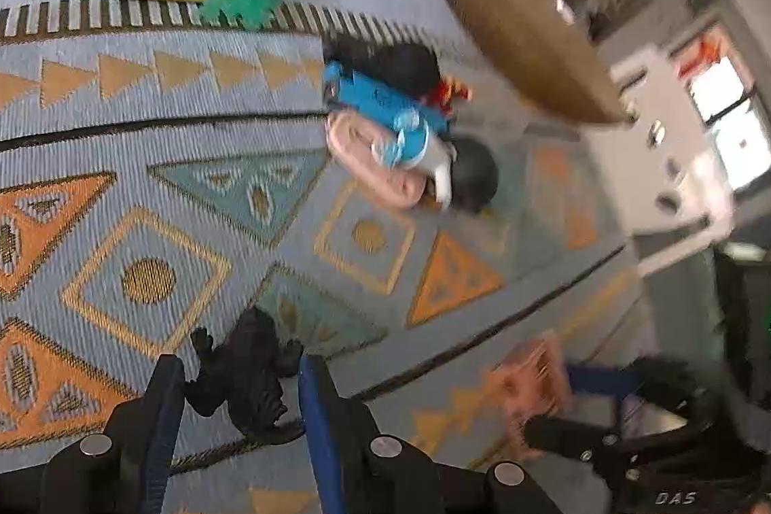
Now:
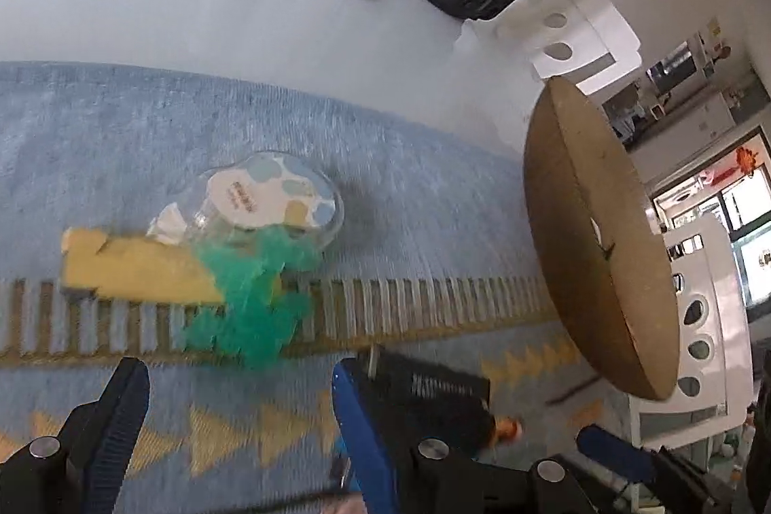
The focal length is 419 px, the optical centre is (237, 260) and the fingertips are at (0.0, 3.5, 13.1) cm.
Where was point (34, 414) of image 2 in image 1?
[101, 57]
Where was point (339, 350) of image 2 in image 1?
[307, 34]
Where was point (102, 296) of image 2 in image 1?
out of view
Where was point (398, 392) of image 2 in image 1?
[358, 54]
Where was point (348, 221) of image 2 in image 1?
out of view
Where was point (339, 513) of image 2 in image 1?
[339, 117]
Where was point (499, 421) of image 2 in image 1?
[449, 77]
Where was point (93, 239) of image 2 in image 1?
out of view
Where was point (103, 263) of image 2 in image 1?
out of view
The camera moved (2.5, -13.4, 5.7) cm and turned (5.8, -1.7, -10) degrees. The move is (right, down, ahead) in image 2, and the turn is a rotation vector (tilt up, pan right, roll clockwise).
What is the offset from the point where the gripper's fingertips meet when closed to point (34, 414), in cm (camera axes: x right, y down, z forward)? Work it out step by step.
Match in image 1: (101, 57)
Lens distortion: too large to triangulate
Estimated depth ≈ 11.8 cm
Right of the camera ≈ -6.6 cm
Down from the camera ≈ 5.0 cm
From the fingertips = (right, down, depth) - fingertips = (-6.6, 5.0, 11.8) - (0.0, 3.5, 13.1) = (-6.6, 1.5, -1.3) cm
Between the fingers? no
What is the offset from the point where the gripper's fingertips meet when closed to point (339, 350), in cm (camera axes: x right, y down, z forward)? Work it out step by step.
Match in image 1: (307, 34)
Lens distortion: too large to triangulate
Estimated depth ≈ 16.4 cm
Right of the camera ≈ 4.1 cm
Down from the camera ≈ 3.7 cm
From the fingertips = (right, down, depth) - fingertips = (4.1, 3.7, 16.4) - (0.0, 3.5, 13.1) = (4.1, 0.2, 3.3) cm
Between the fingers? no
